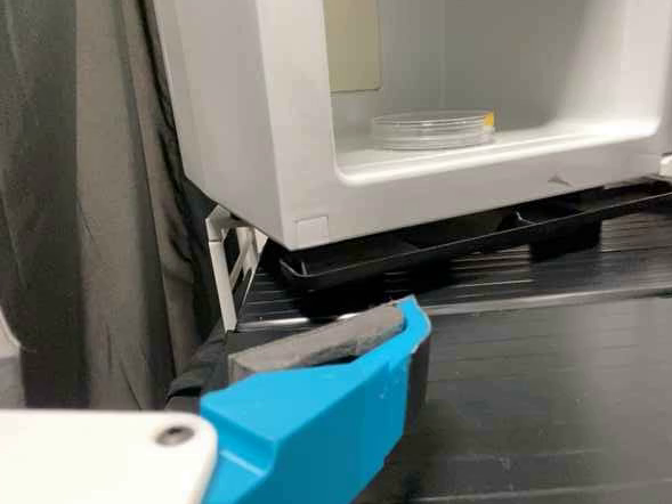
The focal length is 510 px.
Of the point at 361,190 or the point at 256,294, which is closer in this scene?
the point at 361,190

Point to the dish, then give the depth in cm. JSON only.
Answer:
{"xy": [432, 129], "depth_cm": 34.9}

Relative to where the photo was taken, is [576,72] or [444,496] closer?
[444,496]

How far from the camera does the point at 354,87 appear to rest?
1.785ft

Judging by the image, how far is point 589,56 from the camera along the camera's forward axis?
415mm

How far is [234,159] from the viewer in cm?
31.6

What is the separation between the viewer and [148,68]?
0.631m

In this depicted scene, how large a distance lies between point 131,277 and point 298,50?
50.5 centimetres

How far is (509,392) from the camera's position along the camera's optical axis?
20.4cm

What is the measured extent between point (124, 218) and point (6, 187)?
12.8 centimetres

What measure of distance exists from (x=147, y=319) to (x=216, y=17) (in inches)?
19.79

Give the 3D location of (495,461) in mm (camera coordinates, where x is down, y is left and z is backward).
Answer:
(69, -53, -169)

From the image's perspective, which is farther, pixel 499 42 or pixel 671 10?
pixel 499 42

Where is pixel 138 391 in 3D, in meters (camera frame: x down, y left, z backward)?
(0.190, 0.268, -0.706)

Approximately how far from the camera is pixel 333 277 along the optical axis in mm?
287

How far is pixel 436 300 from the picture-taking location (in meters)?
0.292

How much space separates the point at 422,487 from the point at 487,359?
82mm

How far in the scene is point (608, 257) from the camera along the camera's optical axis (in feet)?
1.101
